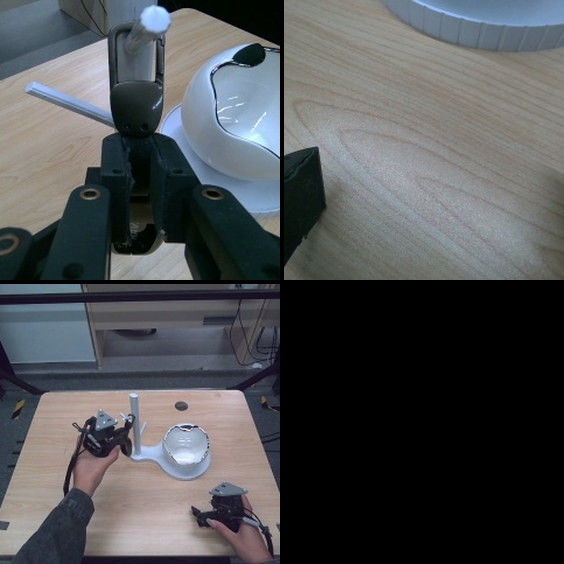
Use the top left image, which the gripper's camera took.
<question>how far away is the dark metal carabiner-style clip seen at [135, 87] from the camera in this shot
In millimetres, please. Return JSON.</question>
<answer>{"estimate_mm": 94}</answer>
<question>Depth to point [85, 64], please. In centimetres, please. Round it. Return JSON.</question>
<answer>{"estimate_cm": 42}</answer>
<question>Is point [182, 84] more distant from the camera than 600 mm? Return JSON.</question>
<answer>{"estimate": false}</answer>
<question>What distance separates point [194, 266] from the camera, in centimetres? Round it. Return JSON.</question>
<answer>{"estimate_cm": 7}</answer>
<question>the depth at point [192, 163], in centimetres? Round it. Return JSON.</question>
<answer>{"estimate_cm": 28}</answer>
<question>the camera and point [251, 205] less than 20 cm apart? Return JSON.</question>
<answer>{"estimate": false}</answer>
